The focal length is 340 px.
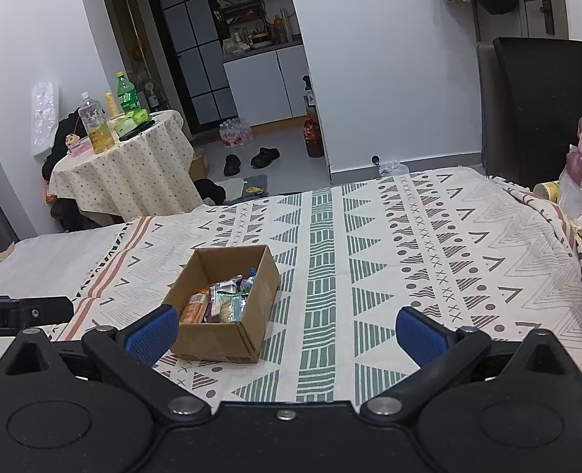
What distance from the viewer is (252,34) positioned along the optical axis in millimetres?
2728

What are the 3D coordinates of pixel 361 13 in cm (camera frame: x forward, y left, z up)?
(136.9, -35.0, 108.4)

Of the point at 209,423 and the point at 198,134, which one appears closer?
the point at 209,423

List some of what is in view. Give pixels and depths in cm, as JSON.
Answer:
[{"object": "snacks", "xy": [218, 299], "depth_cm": 56.0}]

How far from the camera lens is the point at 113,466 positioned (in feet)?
0.122

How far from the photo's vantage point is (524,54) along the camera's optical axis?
622 mm

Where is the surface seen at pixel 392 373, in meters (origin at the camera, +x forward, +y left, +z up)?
(0.437, -0.144, -0.194)

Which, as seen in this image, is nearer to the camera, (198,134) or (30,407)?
(30,407)

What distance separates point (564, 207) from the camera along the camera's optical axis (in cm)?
54.5

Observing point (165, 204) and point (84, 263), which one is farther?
point (165, 204)

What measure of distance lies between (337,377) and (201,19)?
11.521 feet

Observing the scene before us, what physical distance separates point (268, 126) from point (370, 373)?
282.0 cm

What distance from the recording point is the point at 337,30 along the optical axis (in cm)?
143.2

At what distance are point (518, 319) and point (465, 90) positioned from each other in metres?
1.542

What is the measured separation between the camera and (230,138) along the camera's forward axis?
9.268 feet

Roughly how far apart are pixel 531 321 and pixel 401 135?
150.5 cm

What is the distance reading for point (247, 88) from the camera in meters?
2.784

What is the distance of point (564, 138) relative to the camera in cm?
65.8
